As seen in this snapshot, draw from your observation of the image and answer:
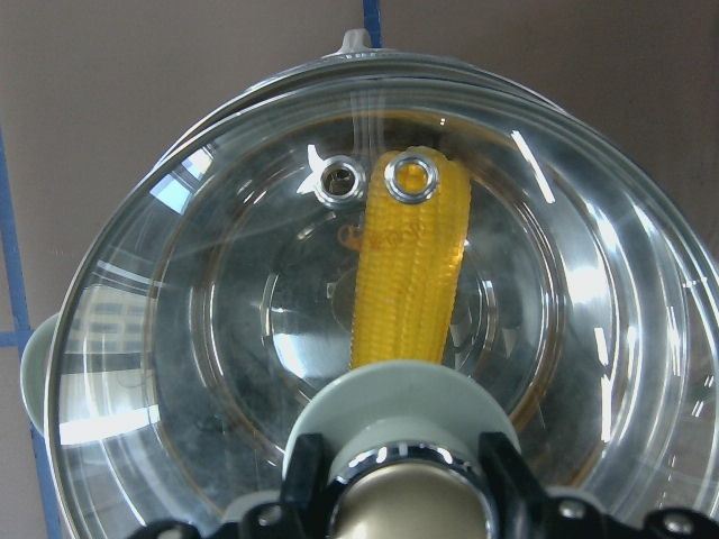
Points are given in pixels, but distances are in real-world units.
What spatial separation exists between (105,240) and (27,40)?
0.698 feet

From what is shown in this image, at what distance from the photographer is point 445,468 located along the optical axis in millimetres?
126

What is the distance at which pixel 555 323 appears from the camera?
269 mm

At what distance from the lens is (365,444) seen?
13.5 centimetres

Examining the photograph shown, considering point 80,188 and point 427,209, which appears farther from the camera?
point 80,188

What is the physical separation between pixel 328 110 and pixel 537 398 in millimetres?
180

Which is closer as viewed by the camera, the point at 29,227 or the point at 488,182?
the point at 488,182

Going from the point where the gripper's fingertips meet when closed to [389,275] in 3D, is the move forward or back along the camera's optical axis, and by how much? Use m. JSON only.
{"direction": "forward", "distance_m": 0.084}

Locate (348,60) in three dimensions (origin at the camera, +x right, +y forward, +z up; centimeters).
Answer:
(-0.6, 18.4, 7.3)

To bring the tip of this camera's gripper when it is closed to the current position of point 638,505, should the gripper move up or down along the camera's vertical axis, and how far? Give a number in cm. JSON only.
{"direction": "down", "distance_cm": 3.9}

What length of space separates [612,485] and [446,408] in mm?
126

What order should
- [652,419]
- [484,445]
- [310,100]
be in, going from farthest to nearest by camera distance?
[652,419]
[310,100]
[484,445]

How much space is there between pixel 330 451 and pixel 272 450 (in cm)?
15.2

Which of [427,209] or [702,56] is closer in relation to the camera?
[427,209]

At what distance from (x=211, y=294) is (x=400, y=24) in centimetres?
19.9

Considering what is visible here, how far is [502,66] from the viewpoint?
32.1 centimetres

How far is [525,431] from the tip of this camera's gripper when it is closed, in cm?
14.6

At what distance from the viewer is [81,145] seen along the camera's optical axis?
1.061ft

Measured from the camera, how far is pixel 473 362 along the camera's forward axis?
283mm

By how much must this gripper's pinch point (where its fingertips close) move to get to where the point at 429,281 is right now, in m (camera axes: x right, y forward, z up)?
(0.019, 0.083, 0.053)

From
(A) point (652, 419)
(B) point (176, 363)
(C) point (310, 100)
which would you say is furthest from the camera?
(B) point (176, 363)

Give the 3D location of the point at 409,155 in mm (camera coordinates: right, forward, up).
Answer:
(19, 230, 49)

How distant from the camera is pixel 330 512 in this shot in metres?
0.125

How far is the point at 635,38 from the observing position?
32.0 cm

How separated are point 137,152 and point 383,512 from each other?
0.282 meters

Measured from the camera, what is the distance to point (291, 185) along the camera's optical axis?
0.248 metres

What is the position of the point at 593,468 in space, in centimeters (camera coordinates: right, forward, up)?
(10.4, 23.7, -9.3)
